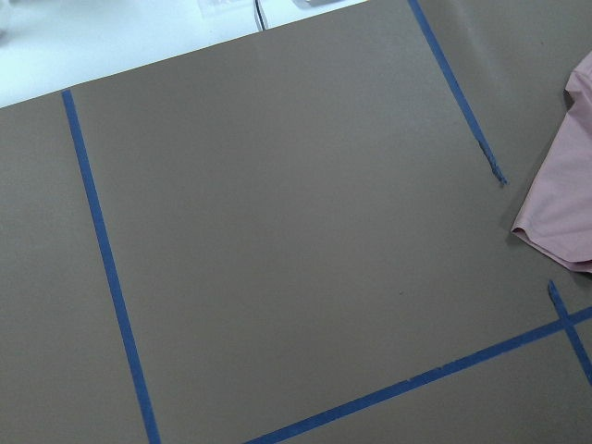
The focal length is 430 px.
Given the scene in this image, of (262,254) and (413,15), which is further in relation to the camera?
(413,15)

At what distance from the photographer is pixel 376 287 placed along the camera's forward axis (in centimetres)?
41.9

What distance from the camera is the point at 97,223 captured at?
426 millimetres

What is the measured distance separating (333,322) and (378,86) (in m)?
0.26

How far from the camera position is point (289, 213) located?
434 millimetres

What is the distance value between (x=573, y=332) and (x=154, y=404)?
402mm

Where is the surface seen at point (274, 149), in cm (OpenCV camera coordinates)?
(-2.3, -7.9, 44.9)

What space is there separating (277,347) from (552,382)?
26.1 cm

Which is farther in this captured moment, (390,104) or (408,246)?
(390,104)

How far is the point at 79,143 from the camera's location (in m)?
0.45

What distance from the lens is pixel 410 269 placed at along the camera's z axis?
0.42 metres

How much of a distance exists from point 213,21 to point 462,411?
0.56 metres

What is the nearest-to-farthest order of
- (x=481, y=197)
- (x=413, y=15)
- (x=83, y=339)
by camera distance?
(x=83, y=339)
(x=481, y=197)
(x=413, y=15)

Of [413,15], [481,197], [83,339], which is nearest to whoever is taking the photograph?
[83,339]

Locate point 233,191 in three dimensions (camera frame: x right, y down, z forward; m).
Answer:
(-0.064, -0.033, 0.437)

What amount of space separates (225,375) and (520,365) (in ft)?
0.91

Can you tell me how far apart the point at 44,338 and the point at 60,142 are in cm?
19.6

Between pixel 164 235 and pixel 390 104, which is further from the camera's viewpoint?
pixel 390 104

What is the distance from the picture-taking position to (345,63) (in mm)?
476

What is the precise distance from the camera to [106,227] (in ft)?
1.39

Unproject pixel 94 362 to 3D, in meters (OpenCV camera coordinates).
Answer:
(-0.185, 0.126, 0.395)

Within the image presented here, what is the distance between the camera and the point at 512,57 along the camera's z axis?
19.07 inches

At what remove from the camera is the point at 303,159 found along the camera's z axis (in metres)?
0.45
